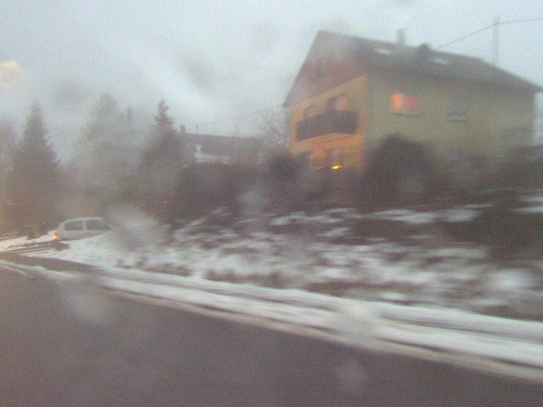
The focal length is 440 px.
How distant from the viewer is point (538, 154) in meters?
6.80

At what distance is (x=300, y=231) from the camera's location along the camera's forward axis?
9616mm

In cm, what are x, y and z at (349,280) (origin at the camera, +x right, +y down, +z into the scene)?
(138, 134, 773)

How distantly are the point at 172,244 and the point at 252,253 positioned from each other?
137 inches

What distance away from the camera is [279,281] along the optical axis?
8.70 m

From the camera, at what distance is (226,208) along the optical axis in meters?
12.1

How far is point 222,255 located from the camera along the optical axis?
10.5m

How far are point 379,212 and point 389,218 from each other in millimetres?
314

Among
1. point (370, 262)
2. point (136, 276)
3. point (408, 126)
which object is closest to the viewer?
point (370, 262)

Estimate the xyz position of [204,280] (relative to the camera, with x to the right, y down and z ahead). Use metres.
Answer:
(-1.50, 1.68, 9.79)

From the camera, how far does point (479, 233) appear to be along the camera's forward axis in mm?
6997

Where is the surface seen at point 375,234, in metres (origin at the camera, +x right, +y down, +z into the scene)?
(2.02, 0.59, 8.42)

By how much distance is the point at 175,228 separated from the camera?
42.9 ft

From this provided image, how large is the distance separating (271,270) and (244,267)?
2.55 feet

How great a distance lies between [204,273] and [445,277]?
5610 millimetres

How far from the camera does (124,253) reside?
538 inches

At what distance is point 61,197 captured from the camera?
2925 centimetres

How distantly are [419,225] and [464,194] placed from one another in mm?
947

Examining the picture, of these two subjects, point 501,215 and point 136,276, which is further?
point 136,276

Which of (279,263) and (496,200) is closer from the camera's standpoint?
(496,200)

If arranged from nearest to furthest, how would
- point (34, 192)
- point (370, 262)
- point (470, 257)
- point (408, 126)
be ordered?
point (470, 257) → point (370, 262) → point (408, 126) → point (34, 192)

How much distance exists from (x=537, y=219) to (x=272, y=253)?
509 cm

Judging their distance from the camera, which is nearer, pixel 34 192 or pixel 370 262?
pixel 370 262
